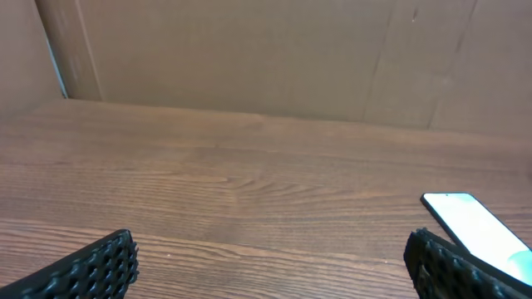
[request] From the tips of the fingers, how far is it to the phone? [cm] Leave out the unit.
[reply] 34.7
